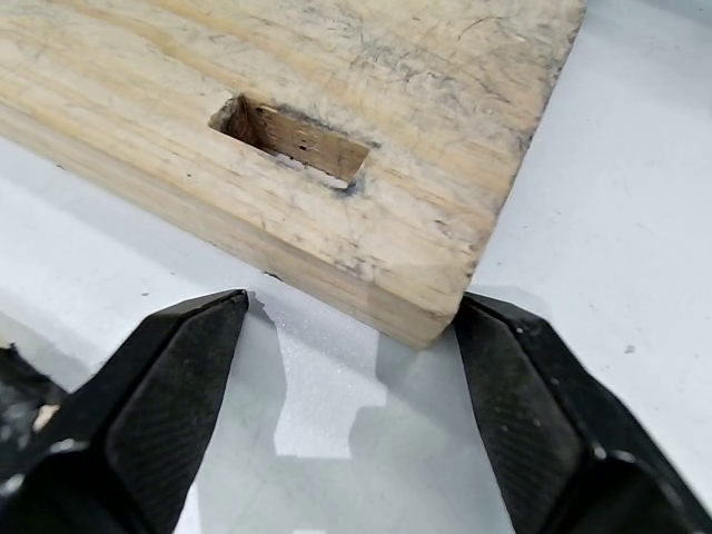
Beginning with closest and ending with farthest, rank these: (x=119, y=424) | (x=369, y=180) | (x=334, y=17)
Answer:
(x=119, y=424)
(x=369, y=180)
(x=334, y=17)

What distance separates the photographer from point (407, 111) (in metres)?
0.081

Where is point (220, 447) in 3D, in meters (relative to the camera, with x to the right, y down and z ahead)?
(-0.034, 0.042, 0.087)

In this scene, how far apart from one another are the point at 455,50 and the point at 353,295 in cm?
7.1

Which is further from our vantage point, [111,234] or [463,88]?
[111,234]

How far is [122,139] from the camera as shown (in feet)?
0.256

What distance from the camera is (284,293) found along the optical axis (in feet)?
0.333

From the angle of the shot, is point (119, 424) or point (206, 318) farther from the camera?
point (206, 318)

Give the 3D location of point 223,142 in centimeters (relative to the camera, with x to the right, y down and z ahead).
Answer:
(-3.0, -3.2, 7.6)

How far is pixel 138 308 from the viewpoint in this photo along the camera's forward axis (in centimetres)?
9.9

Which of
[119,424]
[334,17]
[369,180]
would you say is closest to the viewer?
[119,424]

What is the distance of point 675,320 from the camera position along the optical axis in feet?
0.306

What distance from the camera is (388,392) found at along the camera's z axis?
3.55 inches

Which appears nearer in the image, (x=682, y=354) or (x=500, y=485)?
(x=500, y=485)

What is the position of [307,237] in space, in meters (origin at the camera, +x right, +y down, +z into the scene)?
(-0.010, -0.010, 0.069)

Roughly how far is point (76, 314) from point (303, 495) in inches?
3.23

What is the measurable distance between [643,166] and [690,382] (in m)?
0.068

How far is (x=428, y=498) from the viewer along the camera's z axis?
3.11 inches

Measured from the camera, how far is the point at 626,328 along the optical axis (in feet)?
0.303

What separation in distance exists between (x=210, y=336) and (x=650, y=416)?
0.362 feet

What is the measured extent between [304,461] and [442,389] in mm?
40

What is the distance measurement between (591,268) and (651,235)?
0.024m

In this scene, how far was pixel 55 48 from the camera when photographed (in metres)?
0.087
